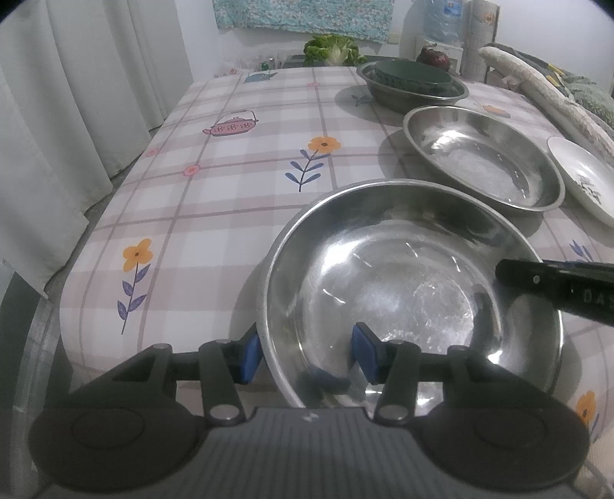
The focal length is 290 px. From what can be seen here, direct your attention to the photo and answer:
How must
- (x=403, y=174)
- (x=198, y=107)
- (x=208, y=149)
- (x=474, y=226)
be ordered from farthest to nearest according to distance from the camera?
1. (x=198, y=107)
2. (x=208, y=149)
3. (x=403, y=174)
4. (x=474, y=226)

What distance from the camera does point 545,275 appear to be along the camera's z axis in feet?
0.425

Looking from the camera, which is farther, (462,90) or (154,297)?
(462,90)

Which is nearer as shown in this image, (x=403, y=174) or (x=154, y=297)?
(x=154, y=297)

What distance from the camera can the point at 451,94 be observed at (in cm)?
30.4

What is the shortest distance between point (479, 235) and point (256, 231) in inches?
6.75

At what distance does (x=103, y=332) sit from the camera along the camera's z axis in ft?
0.567

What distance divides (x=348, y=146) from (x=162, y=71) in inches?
64.63

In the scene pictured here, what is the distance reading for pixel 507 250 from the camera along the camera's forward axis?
169mm

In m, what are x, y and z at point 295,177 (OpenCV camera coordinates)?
(-0.013, -0.081, 0.266)

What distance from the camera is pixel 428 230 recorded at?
19.6cm

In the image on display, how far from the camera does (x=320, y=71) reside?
1.564 ft

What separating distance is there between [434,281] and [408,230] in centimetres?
4.2

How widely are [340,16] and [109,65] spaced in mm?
1504

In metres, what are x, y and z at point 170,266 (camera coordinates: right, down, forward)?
(-0.109, 0.003, 0.207)

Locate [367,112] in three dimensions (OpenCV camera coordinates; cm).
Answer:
(8.0, -20.5, 34.9)

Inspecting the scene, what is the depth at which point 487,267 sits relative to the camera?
0.178 metres

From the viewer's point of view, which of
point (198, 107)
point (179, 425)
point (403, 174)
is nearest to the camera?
point (179, 425)

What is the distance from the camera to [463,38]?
1325 mm

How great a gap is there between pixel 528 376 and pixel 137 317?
0.881 ft

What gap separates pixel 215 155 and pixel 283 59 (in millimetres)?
1827

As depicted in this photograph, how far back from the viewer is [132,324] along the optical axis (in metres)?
0.176

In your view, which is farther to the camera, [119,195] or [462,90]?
[462,90]
